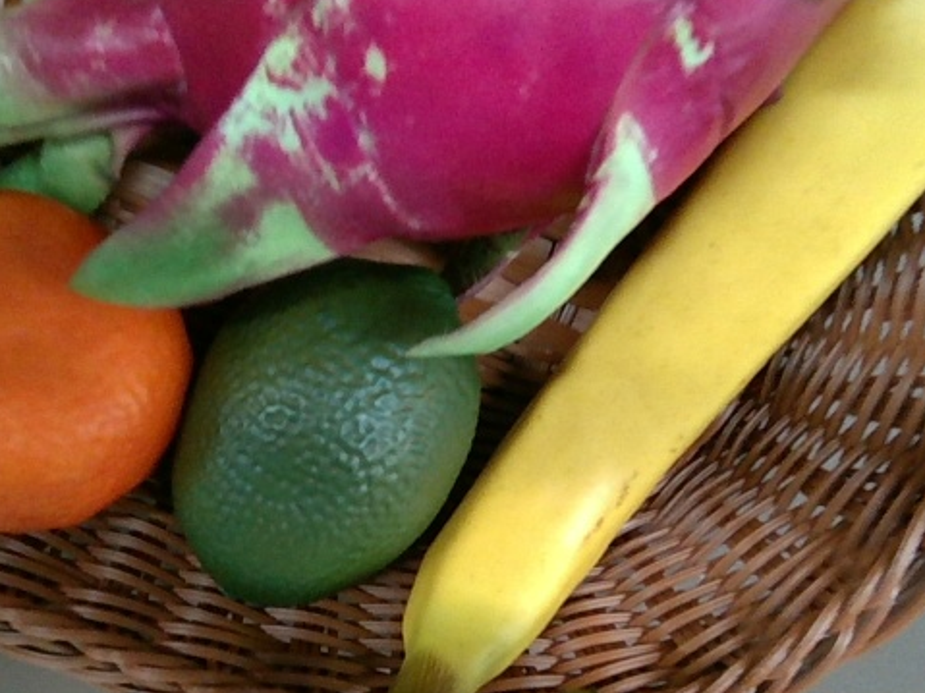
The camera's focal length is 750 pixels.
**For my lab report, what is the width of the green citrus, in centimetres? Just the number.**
6.2

